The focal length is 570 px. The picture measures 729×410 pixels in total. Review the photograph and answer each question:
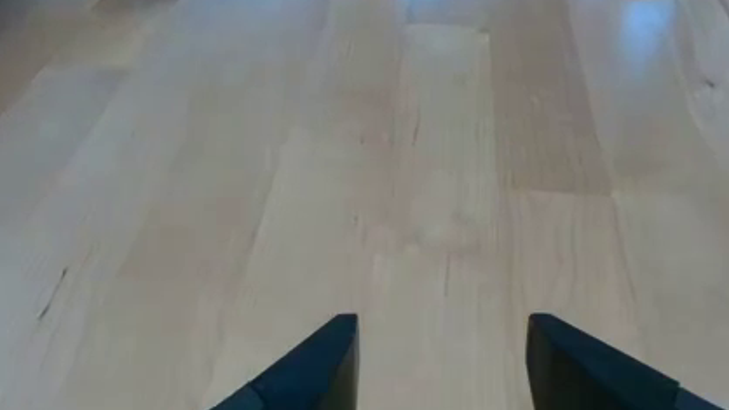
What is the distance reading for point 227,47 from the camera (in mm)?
314

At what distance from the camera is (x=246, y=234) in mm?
221

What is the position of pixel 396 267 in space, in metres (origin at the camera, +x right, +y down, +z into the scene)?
(0.012, 0.023, 0.208)

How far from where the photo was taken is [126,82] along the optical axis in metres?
0.294

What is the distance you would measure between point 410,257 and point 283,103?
0.111 meters

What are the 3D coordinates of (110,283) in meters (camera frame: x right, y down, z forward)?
(-0.092, 0.029, 0.207)

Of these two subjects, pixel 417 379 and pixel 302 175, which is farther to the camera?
pixel 302 175

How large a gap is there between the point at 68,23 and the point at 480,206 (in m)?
0.264

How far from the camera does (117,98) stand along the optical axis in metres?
0.285

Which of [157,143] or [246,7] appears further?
[246,7]

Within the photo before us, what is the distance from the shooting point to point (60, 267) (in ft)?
0.697

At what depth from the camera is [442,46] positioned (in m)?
0.310

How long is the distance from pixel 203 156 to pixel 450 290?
4.96 inches

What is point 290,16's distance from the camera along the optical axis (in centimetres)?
33.5

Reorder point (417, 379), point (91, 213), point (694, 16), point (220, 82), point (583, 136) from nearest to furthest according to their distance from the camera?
point (417, 379)
point (91, 213)
point (583, 136)
point (220, 82)
point (694, 16)

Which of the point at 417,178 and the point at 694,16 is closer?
the point at 417,178

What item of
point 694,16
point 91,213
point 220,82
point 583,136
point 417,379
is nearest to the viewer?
point 417,379

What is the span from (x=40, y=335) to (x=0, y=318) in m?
0.018

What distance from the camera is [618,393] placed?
70 mm

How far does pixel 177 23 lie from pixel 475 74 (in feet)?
0.566

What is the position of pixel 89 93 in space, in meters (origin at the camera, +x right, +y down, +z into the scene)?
(-0.136, -0.055, 0.289)

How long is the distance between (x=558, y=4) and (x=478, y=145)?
143 mm

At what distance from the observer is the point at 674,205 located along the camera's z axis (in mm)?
225
